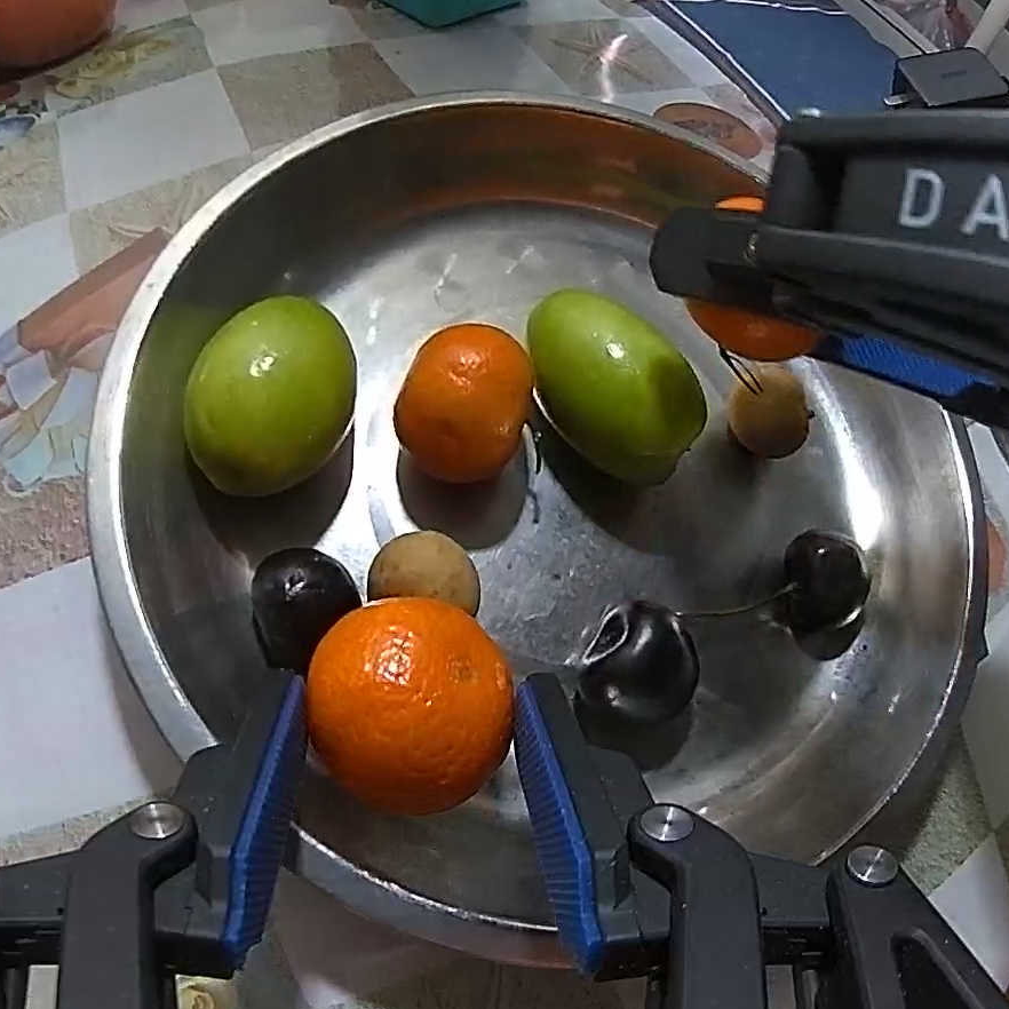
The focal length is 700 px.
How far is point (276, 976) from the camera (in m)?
0.132
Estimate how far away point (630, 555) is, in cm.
17.4
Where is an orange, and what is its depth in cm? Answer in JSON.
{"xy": [405, 681], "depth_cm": 11.2}
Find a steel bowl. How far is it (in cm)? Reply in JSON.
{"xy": [419, 216], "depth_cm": 20.3}
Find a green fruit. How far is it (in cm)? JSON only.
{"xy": [616, 387], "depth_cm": 15.6}
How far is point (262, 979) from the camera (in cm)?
13.2
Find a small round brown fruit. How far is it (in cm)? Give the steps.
Pixel: (424, 563)
Edge pixels: (372, 561), (477, 576)
Span in the image = √((477 − 372)² + (576 − 561)²) = 106 px
Actual span ≈ 2.3 cm
Depth = focal length × actual span / span in the image = 700 × 2.3 / 106 = 15.2 cm
